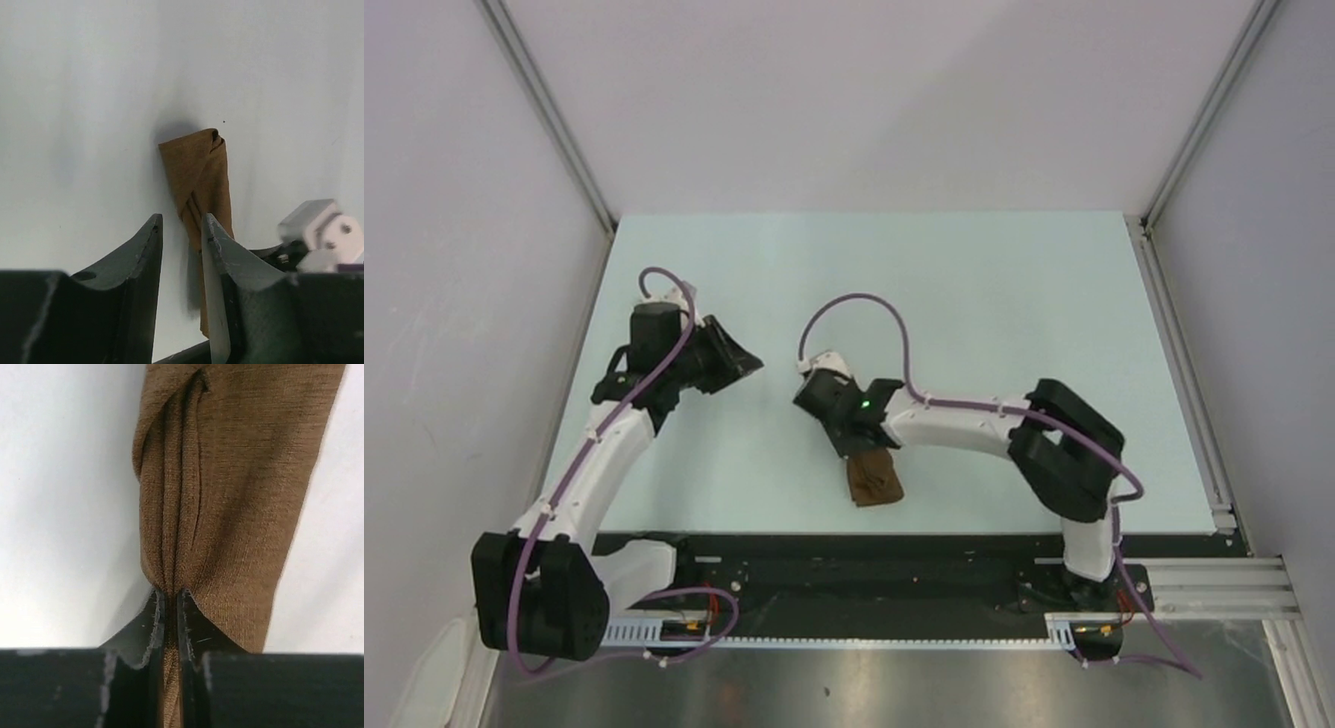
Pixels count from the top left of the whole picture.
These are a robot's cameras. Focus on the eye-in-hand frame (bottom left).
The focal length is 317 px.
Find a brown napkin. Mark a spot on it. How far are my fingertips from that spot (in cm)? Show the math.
Where the fingertips would meet: at (169, 588), depth: about 14.9 cm
Brown napkin: at (243, 484), depth: about 15.3 cm
Ahead = object depth - fingertip depth = 15.3 - 14.9 = 0.4 cm
Right of the fingertips: about 3.6 cm
Down from the fingertips: about -5.0 cm
Straight-line distance = sqrt(ahead^2 + right^2 + down^2) = sqrt(0.4^2 + 3.6^2 + (-5.0)^2) = 6.2 cm
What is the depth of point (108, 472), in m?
0.155
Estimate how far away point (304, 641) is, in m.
0.200
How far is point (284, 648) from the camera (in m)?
0.200
